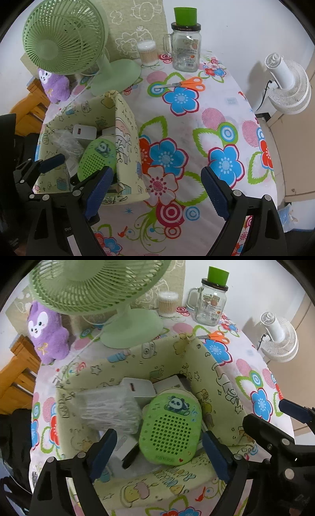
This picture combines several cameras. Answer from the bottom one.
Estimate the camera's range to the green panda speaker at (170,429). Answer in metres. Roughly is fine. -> Depth: 0.14 m.
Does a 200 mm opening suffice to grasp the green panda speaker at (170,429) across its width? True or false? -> True
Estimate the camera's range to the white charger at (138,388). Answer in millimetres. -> About 149 mm from the camera.
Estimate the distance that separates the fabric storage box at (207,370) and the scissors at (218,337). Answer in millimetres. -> Just about 221 mm.
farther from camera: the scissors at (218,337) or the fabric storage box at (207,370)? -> The scissors is further.
